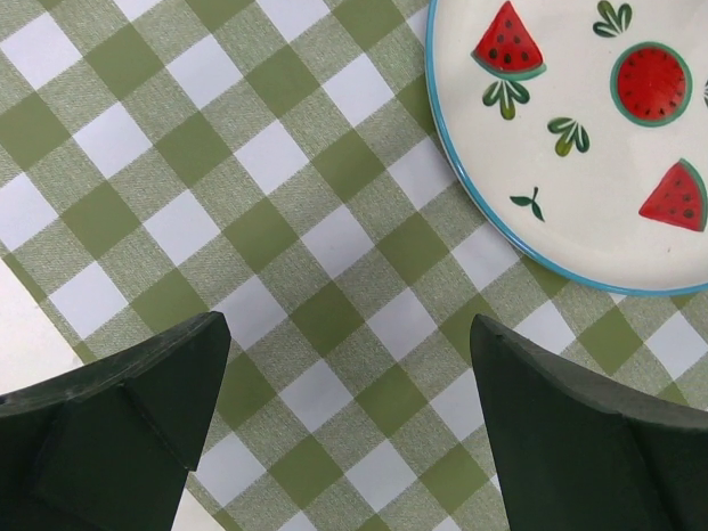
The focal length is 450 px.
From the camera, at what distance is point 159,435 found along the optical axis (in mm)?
100

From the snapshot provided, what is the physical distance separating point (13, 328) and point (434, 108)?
0.657 feet

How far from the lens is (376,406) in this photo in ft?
0.659

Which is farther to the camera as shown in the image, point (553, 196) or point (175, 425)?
point (553, 196)

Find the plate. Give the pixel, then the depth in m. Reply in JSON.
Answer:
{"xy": [585, 131], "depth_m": 0.203}

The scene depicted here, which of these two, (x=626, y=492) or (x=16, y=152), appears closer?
(x=626, y=492)

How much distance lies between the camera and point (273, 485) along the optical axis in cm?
19.7

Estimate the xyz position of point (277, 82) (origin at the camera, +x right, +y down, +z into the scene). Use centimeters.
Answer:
(-3.4, -8.1, 20.0)

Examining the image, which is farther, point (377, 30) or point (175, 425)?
point (377, 30)

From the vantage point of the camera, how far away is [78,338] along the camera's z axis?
0.626 feet

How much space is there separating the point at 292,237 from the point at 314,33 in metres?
0.093

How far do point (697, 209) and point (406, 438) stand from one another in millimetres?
174

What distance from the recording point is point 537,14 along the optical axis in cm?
20.2

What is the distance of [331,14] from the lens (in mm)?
202

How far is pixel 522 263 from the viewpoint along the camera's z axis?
20.7 cm

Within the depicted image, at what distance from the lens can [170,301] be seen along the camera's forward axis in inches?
7.65

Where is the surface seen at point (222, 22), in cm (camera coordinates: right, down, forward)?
(-5.8, -10.8, 19.8)

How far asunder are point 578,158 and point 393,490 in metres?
0.174
